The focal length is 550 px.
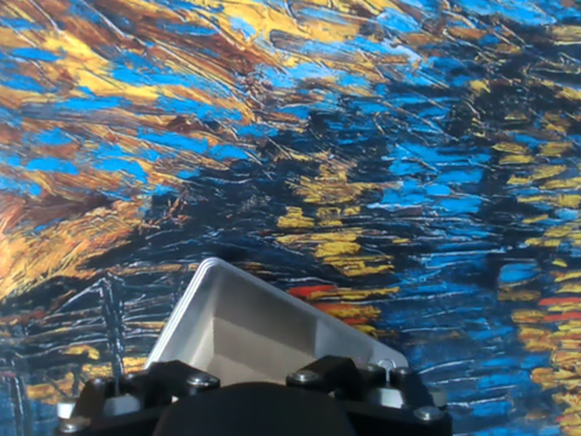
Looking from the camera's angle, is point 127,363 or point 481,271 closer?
point 127,363

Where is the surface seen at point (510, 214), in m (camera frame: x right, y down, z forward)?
(0.123, -0.002, 0.316)

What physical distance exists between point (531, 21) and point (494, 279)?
5.71 inches

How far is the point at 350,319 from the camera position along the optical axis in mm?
307

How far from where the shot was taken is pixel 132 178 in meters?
0.283

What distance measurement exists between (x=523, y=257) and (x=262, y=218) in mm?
151

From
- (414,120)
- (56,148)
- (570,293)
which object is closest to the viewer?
(56,148)

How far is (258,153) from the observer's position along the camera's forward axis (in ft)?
0.961

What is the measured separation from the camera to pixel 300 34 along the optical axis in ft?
0.957

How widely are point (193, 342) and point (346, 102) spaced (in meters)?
0.152

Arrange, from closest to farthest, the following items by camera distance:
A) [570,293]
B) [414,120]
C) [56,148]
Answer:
1. [56,148]
2. [414,120]
3. [570,293]

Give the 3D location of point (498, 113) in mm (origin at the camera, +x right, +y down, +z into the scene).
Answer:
(115, -58, 310)

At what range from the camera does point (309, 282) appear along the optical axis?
30.2 cm

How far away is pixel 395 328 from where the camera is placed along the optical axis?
0.311 metres

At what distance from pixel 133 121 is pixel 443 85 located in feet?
0.554

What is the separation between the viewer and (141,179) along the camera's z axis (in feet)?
0.931

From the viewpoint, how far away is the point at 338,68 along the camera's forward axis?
296mm

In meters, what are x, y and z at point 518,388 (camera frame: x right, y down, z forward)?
(0.131, 0.098, 0.324)

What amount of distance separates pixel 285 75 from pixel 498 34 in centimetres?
12.1

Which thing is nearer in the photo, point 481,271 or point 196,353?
point 196,353

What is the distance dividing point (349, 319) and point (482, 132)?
0.127 m

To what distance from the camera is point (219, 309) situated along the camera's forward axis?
284 millimetres
